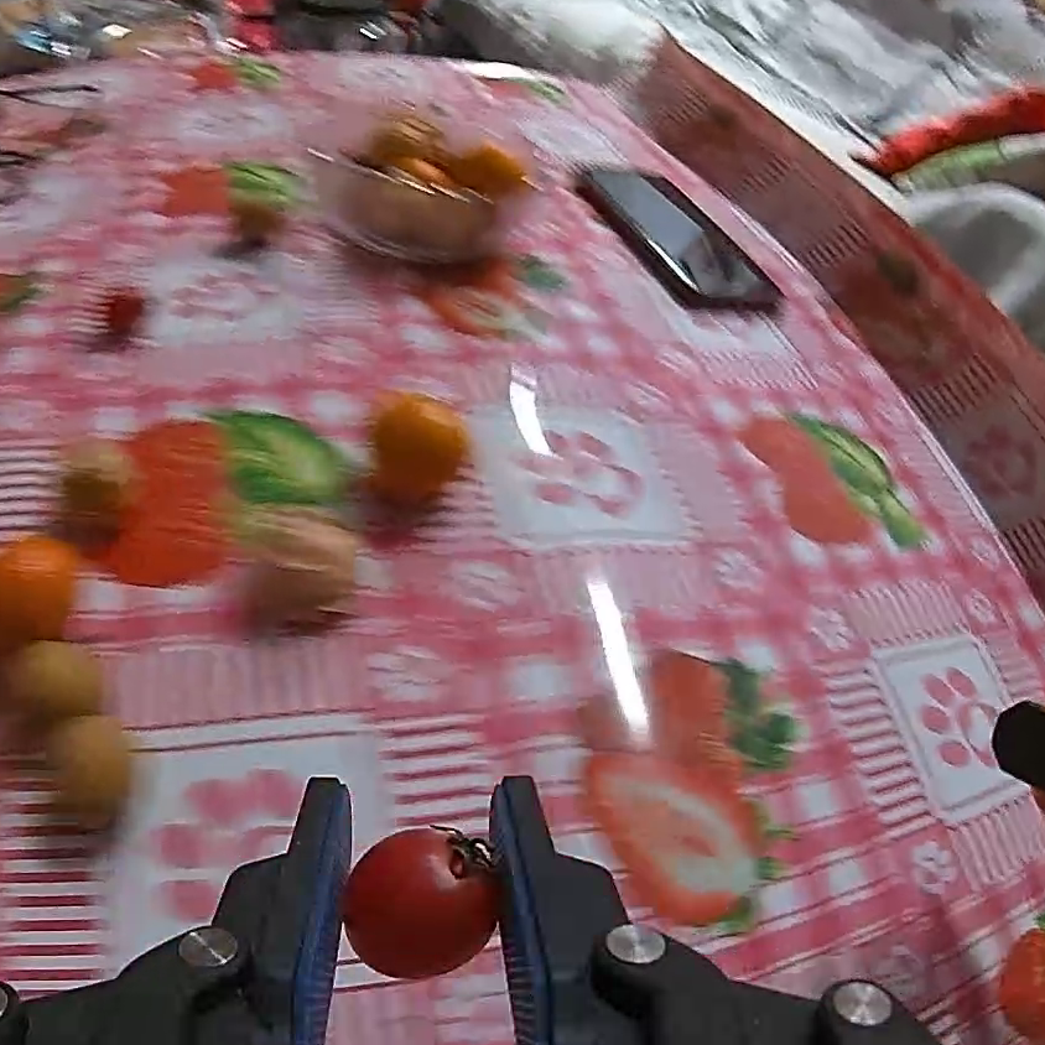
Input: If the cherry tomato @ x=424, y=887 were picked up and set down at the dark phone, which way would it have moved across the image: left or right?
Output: right
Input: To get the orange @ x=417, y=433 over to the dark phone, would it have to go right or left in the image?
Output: right
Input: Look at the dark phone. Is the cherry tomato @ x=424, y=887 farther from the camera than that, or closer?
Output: closer
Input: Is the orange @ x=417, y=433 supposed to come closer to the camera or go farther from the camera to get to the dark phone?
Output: farther
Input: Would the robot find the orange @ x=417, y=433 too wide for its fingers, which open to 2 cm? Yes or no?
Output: yes
